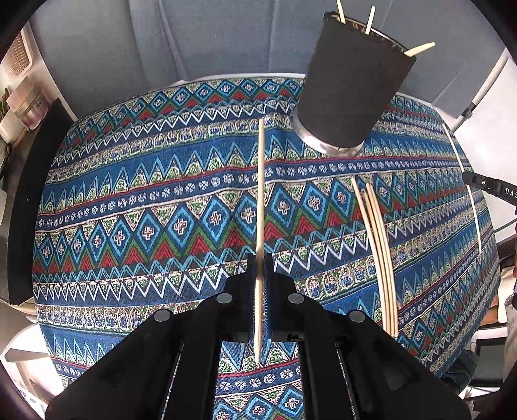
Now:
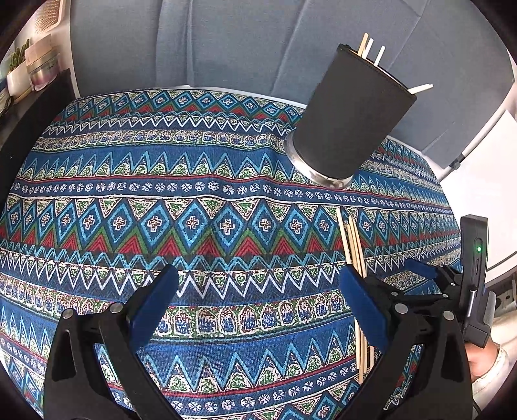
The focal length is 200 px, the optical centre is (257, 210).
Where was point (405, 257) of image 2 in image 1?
[426, 218]
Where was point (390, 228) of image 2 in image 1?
[408, 190]
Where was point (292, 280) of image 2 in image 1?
[316, 256]
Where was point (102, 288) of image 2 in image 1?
[145, 294]
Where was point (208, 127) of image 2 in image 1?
[211, 119]
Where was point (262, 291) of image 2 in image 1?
[289, 271]
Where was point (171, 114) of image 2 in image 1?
[173, 114]
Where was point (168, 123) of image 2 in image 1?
[172, 125]
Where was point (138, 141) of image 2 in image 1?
[147, 149]
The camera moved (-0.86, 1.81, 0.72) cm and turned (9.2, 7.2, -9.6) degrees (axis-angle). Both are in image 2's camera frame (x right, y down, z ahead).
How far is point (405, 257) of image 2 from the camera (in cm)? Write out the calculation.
Match in image 1: (426, 218)
Lens distortion: too large to triangulate
Depth ≈ 23.9 cm
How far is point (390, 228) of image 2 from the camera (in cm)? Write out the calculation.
Match in image 1: (408, 190)
Lens distortion: too large to triangulate
Depth ≈ 25.7 cm
